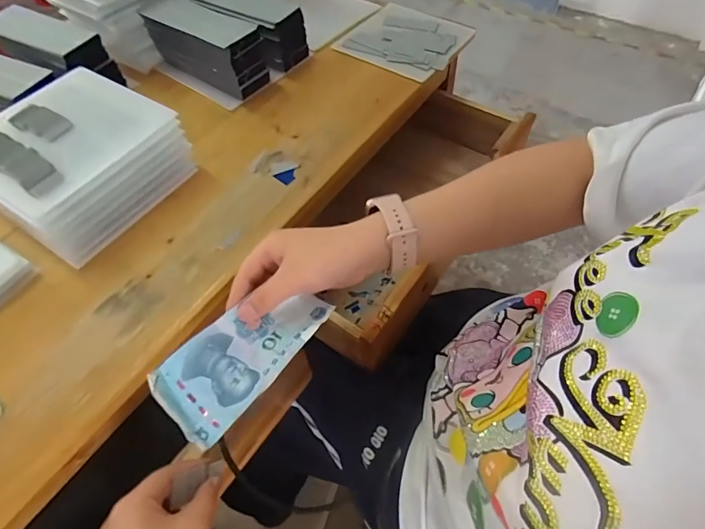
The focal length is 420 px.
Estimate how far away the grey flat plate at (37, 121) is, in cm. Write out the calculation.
Endpoints: (17, 112), (68, 132)
True size ~ 5.4 cm
Size in pixels = sqrt((68 - 17)**2 + (132 - 112)**2) = 55 px
Depth = focal length * true size / size in pixels = 420 * 5.4 / 55 = 41.2 cm
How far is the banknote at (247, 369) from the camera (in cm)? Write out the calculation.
Endpoints: (316, 296), (184, 437)
True size ~ 14.7 cm
Size in pixels = sqrt((316 - 184)**2 + (437 - 296)**2) = 193 px
Depth = focal length * true size / size in pixels = 420 * 14.7 / 193 = 32.0 cm
